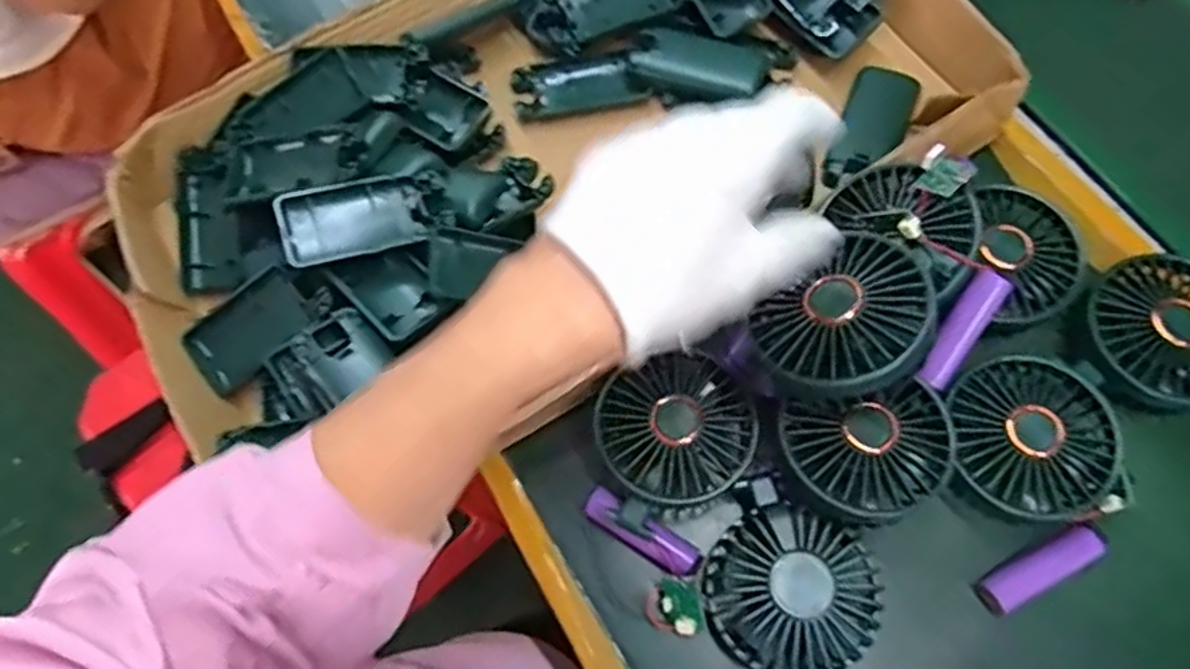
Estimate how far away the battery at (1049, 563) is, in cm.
41.1
